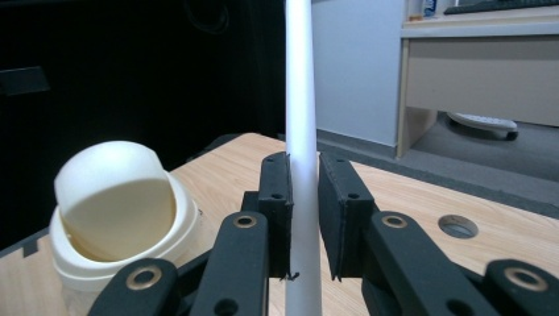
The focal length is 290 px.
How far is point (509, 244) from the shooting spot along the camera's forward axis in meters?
0.366

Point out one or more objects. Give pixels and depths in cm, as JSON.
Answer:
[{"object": "bin", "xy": [121, 211], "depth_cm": 26.2}, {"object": "tube", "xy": [302, 132], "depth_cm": 9.8}]

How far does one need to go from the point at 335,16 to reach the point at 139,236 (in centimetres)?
158.8

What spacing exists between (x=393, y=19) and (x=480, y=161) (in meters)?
0.886

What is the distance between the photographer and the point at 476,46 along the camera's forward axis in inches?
46.95

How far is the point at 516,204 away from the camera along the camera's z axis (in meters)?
1.220

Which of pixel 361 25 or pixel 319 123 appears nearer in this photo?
pixel 361 25

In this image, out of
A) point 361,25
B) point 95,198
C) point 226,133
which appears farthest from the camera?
point 226,133

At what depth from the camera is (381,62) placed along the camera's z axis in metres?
1.493

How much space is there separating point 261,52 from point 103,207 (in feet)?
4.726

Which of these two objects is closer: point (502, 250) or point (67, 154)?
point (502, 250)

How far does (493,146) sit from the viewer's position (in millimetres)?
1627

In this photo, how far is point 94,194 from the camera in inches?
9.80

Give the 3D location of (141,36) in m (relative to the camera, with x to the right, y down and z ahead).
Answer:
(-0.639, -0.567, 1.327)

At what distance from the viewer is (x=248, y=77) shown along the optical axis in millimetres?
1664

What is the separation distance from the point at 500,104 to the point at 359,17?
76.8 cm

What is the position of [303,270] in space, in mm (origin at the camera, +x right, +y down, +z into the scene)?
(7, 33, 85)

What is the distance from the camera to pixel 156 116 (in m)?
1.480
